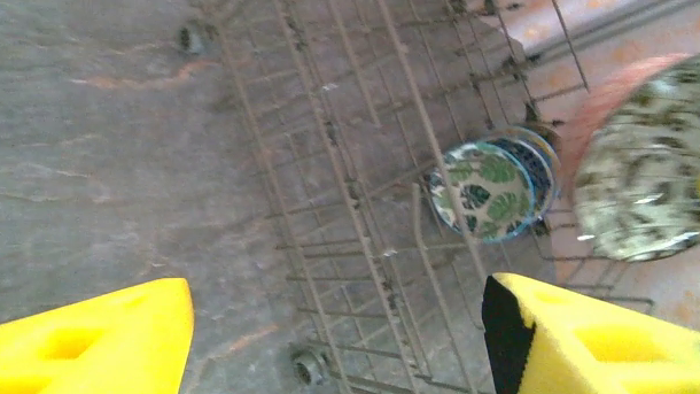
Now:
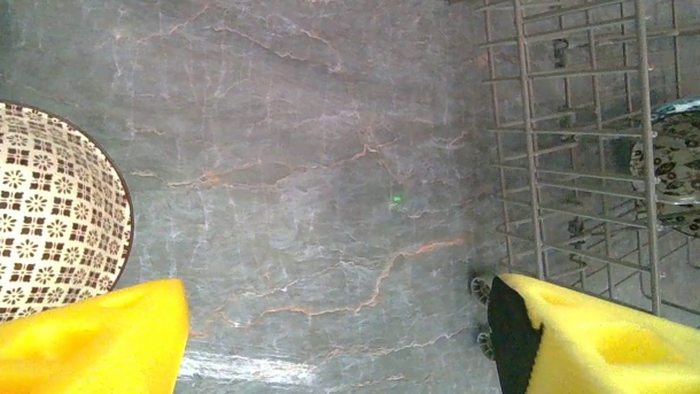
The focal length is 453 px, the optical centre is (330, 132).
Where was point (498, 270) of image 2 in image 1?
[325, 345]
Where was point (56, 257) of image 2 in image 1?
out of view
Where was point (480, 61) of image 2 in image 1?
[261, 156]
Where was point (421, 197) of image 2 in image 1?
[222, 296]
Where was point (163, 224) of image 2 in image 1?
out of view
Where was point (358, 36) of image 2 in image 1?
[123, 163]
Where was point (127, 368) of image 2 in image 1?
on the gripper
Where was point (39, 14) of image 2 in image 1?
out of view
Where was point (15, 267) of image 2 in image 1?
out of view
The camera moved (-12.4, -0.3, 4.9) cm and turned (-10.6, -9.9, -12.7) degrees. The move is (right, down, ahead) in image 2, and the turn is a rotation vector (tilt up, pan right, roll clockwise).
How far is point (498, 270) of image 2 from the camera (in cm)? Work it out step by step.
Same point in image 1: (325, 345)
Lens distortion: small
Corrected for the turn = (325, 345) rotated by (10.6, 9.9, 12.7) degrees = (366, 254)
Disparity in x = 366 − 498 = -132 px
Pixels from centre = 366 − 330 = 36 px
Depth = (focal length × move right − pixels from centre × move ahead) ÷ disparity = (453 × (-12.4) − 36 × 4.9) ÷ (-132) = (-5617.2 − 176.4) ÷ (-132) = -5793.6 ÷ (-132) = 43.9 cm
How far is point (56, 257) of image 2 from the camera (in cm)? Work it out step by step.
Same point in image 1: out of view, so can't triangulate
Depth ≈ 24.3 cm
